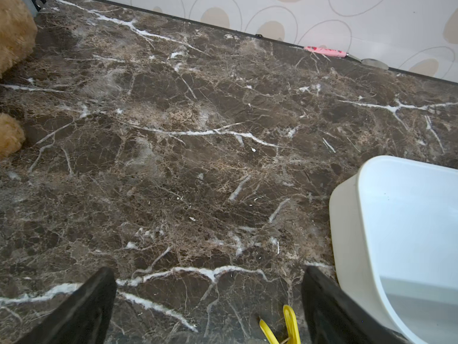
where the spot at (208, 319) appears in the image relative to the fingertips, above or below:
below
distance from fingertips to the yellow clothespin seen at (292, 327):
0.161 m
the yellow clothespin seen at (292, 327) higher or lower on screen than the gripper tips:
lower
